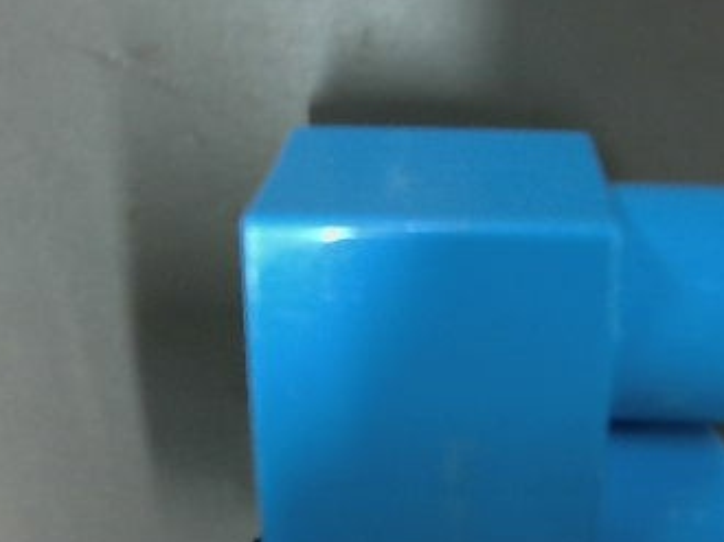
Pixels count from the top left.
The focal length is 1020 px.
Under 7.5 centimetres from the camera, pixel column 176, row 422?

No

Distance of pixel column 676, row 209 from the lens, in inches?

Roughly 4.8 inches

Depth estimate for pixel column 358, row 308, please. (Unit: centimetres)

Roughly 10.9 centimetres

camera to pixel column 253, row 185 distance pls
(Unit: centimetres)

Roughly 15.0 centimetres

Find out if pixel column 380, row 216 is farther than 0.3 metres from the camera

No

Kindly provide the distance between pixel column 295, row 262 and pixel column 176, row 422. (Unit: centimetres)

Roughly 6.5 centimetres

